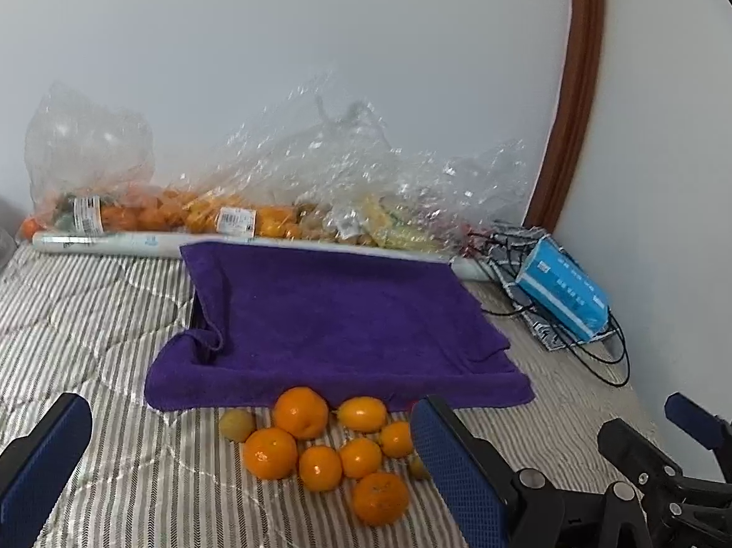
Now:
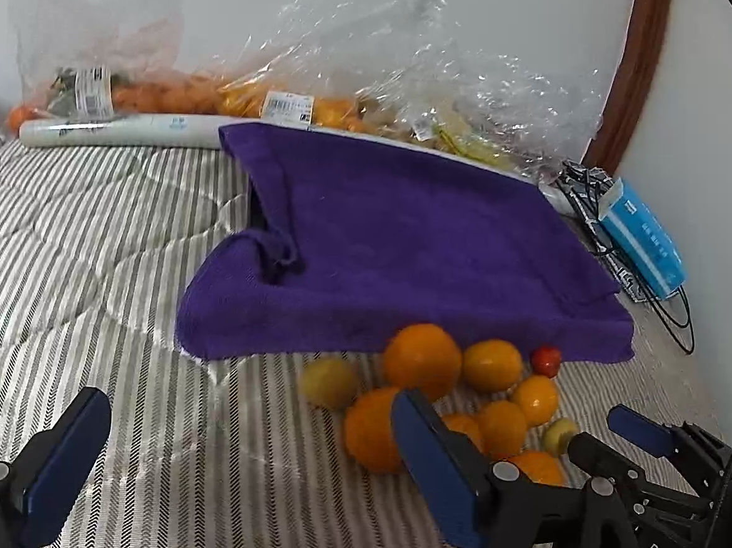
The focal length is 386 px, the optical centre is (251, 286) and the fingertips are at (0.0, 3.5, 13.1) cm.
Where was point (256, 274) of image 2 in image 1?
[192, 359]
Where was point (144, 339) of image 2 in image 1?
[125, 399]
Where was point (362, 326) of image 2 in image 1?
[267, 390]
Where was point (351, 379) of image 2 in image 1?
[250, 422]
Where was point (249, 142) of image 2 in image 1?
[199, 259]
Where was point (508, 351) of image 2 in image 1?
[380, 404]
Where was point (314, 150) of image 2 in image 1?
[250, 261]
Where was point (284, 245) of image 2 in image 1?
[215, 337]
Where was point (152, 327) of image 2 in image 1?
[130, 391]
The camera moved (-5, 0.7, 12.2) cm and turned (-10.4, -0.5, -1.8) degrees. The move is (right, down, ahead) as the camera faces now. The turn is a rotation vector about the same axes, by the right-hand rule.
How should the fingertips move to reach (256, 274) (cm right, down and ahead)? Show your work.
In image 1: (192, 359)
Lens distortion: small
Without the rotation = (192, 359) rotated by (10.4, 0.5, 1.8) degrees = (195, 286)
Shift in x = 195 − 256 = -61 px
Pixels from centre = 195 − 251 = -56 px
Depth = (focal length × move right − pixels from centre × move ahead) / shift = (386 × (-5) − (-56) × 12.2) / (-61) = (-1930 − (-683.2)) / (-61) = -1246.8 / (-61) = 20.4 cm
Right of the camera = (x − centre x) × depth / focal length = (256 − 251) × 20.4 / 386 = 0.3 cm
Down from the camera = (y − centre y) × depth / focal length = (274 − 286) × 20.4 / 386 = -0.6 cm
From the fingertips = (right, down, depth) − fingertips = (0.3, -0.6, 20.4) − (0.0, 3.5, 13.1) = (0.3, -4.1, 7.3) cm
Would closing now pinch that exact spot? no
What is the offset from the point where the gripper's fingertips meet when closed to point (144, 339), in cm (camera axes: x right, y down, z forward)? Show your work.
In image 1: (125, 399)
Lens distortion: too large to triangulate
Depth ≈ 20.8 cm
Right of the camera ≈ -6.0 cm
Down from the camera ≈ 3.0 cm
From the fingertips = (right, down, depth) − fingertips = (-6.0, 3.0, 20.8) − (0.0, 3.5, 13.1) = (-6.0, -0.5, 7.7) cm
Would closing now pinch that exact spot? no
